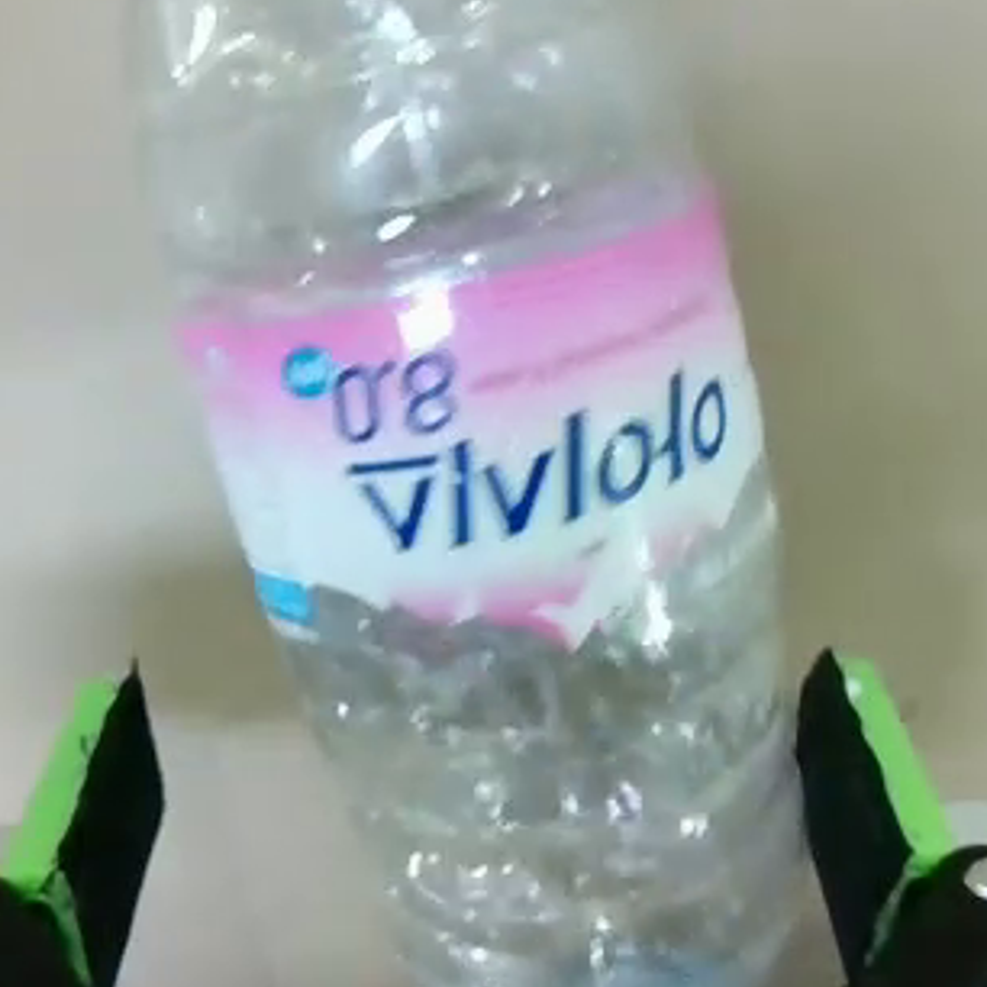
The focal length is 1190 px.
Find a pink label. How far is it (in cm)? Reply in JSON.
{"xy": [508, 443], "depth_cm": 10.3}
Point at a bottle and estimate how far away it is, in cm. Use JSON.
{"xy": [466, 359], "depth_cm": 10.1}
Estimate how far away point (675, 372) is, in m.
0.106
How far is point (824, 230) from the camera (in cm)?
14.0
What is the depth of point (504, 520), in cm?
10.5
